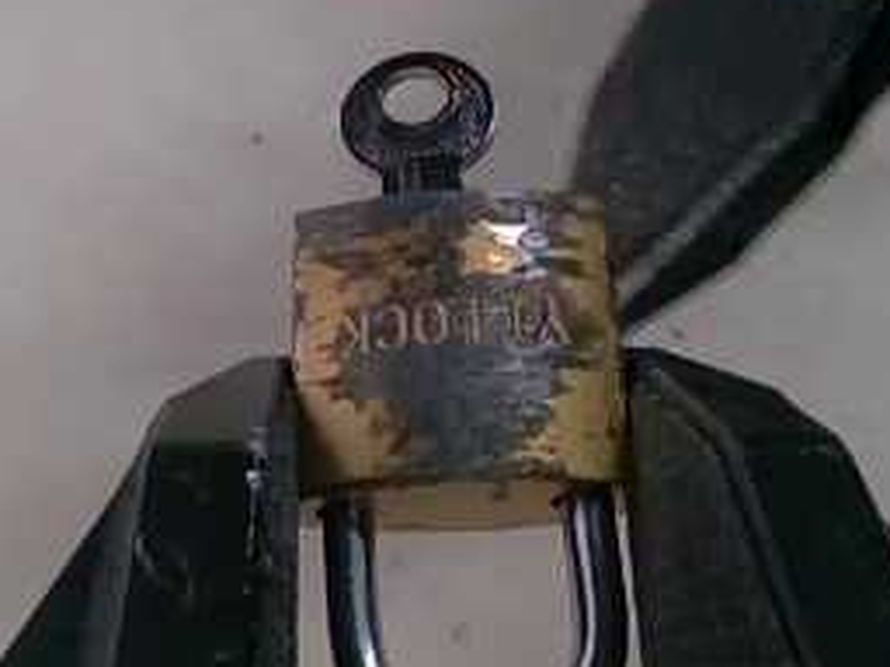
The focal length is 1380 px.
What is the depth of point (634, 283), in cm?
11.2
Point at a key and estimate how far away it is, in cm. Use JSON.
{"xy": [415, 126], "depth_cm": 10.8}
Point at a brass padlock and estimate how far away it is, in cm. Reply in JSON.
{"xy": [457, 352], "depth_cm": 9.2}
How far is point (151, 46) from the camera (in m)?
0.198
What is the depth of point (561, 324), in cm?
9.3
